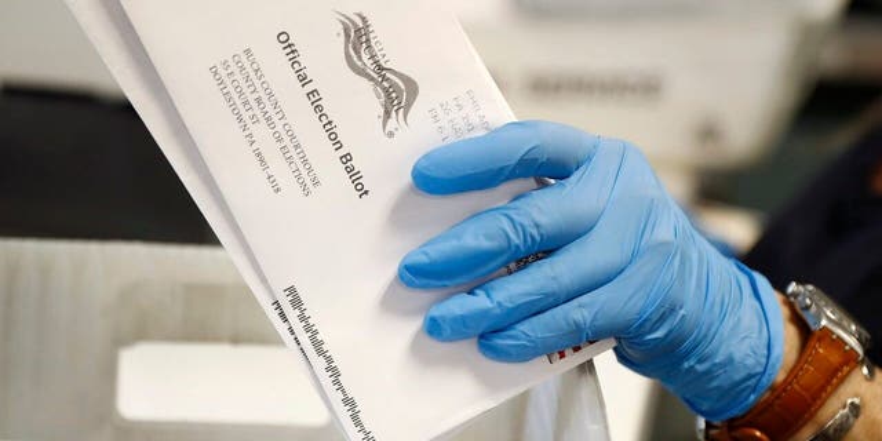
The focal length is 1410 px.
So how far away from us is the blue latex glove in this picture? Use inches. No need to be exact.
21 inches.
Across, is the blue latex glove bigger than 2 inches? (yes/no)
Yes.
